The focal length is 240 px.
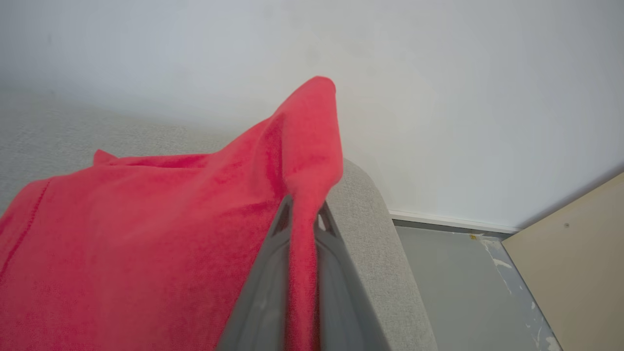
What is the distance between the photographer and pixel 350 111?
0.413 meters

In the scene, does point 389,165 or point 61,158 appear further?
point 389,165

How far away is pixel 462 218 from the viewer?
668 mm

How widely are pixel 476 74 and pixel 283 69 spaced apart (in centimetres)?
30.8

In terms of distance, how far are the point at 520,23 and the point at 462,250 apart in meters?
0.653

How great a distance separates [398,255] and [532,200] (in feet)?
2.048

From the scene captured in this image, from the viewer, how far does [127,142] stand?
0.240m

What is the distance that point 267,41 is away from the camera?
0.327 m

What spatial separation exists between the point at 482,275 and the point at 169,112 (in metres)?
0.921

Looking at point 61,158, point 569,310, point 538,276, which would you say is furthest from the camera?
point 538,276

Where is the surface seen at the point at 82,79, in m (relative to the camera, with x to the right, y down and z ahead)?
(-0.342, -0.169, 0.340)

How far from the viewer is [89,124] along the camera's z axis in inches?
9.55

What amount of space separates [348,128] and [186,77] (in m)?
0.273

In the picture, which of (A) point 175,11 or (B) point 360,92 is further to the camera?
(B) point 360,92

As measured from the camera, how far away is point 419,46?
343mm

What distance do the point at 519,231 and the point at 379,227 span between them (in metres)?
0.790

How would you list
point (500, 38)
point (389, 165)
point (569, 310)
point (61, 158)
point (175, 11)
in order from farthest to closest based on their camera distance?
point (569, 310), point (389, 165), point (500, 38), point (175, 11), point (61, 158)

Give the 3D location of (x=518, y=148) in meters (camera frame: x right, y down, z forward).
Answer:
(0.436, -0.094, 0.495)

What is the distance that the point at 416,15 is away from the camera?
0.315 meters

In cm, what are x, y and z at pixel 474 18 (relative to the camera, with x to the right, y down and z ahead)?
(22.4, -24.2, 32.1)

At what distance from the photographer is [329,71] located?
14.25 inches

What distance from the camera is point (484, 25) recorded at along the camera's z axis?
1.074 ft

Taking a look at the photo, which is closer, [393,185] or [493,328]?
[393,185]
